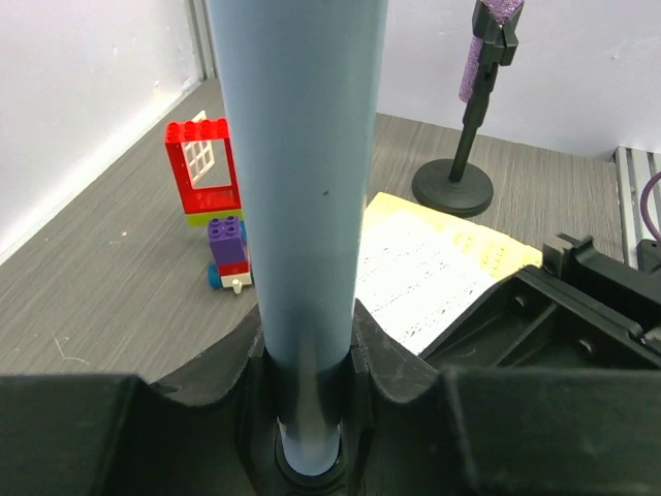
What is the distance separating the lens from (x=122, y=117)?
0.675 m

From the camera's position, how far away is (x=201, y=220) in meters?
0.506

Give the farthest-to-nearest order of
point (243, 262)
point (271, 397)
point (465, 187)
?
point (465, 187), point (243, 262), point (271, 397)

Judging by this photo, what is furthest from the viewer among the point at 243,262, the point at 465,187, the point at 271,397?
the point at 465,187

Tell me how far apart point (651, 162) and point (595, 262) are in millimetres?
647

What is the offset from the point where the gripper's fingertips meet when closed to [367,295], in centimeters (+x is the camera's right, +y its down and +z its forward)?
(4.9, 3.4, 35.6)

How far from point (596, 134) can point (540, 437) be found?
0.793m

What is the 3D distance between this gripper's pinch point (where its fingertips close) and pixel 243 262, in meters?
0.335

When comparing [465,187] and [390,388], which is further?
[465,187]

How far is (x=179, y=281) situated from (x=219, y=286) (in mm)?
52

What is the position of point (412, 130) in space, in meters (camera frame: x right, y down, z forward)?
(0.132, -0.189, 0.725)

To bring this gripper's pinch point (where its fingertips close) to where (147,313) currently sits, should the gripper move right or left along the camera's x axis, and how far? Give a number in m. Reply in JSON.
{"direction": "left", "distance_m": 0.193}

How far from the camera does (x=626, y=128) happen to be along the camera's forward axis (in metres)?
0.677

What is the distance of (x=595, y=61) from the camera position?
627 mm

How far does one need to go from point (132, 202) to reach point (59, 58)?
0.199 m

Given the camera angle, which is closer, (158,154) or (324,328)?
(324,328)

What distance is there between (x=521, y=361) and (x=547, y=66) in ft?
2.023

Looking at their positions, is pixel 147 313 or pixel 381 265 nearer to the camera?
pixel 147 313

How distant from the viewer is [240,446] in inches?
3.00

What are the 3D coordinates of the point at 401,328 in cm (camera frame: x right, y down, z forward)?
(7.5, 8.5, 47.8)

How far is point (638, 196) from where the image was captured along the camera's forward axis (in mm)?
626

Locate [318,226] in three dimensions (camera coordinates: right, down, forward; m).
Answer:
(-0.002, -0.003, 0.069)

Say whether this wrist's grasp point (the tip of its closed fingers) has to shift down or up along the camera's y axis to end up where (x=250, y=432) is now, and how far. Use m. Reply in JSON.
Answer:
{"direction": "down", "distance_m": 0.018}

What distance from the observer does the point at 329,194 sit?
6.6cm

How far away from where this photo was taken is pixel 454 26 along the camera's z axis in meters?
0.646

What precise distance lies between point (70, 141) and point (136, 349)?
330 millimetres

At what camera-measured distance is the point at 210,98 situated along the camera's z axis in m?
0.780
